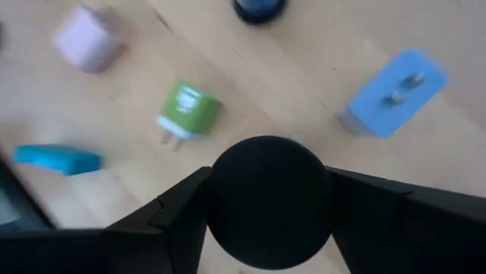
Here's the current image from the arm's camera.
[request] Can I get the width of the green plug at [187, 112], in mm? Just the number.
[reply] 44
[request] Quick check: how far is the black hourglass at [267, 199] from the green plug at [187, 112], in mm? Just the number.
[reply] 123
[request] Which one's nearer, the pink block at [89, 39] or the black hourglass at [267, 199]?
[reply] black hourglass
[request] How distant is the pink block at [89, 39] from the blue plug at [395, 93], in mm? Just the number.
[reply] 238
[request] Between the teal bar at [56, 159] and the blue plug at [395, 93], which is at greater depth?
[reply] teal bar
